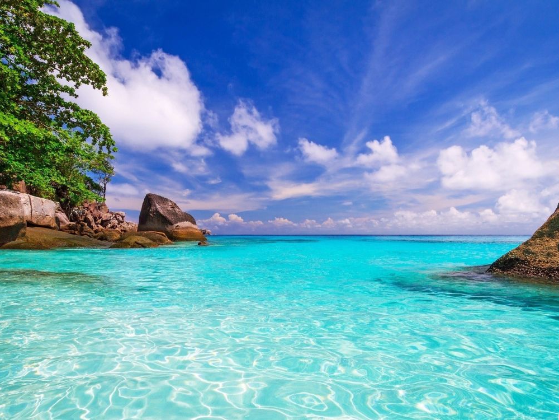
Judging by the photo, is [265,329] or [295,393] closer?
[295,393]

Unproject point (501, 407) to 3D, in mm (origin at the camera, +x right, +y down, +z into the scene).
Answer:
(1904, 1692, 2396)

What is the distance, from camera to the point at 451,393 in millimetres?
2643

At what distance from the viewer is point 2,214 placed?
15536mm

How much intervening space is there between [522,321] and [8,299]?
9.15 m

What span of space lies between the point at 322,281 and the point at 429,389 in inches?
250

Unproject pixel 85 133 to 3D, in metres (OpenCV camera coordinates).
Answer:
(-10.76, -4.29, 17.41)

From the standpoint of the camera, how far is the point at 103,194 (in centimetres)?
4116

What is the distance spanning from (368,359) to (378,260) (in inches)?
549

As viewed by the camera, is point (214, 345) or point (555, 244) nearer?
point (214, 345)

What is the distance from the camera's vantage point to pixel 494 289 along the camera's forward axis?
22.8 ft

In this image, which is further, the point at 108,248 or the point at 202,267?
the point at 108,248

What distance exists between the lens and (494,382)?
110 inches

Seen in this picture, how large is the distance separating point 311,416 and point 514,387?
2.01 metres

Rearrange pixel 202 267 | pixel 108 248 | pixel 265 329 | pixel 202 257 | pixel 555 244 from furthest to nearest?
pixel 108 248 > pixel 202 257 > pixel 202 267 > pixel 555 244 > pixel 265 329

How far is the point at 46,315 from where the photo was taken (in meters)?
5.00

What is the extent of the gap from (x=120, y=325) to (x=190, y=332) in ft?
3.66

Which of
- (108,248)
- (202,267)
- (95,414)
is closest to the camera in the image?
(95,414)

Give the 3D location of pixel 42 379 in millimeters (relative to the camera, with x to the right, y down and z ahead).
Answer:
(-2228, 1603, 2974)

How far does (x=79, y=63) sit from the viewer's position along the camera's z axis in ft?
52.7

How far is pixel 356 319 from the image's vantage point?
4.95m

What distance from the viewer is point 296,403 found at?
8.52 ft

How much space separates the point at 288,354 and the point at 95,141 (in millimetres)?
18570
